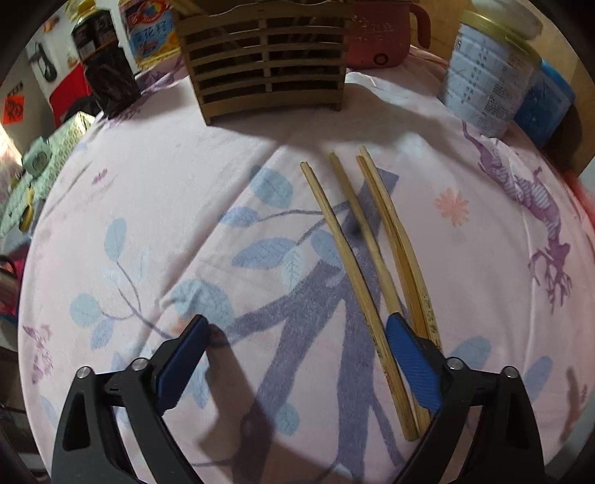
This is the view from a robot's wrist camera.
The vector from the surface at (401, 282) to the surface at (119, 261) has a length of 19.2 cm.
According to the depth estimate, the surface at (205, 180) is 15.9 cm from the camera.
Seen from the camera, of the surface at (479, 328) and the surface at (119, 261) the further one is the surface at (119, 261).
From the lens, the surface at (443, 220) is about 14.3 cm away.
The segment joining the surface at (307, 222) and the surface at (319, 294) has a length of 4.6 cm.
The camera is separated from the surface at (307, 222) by 14.2 cm.
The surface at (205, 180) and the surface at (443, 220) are 18.2 cm apart.
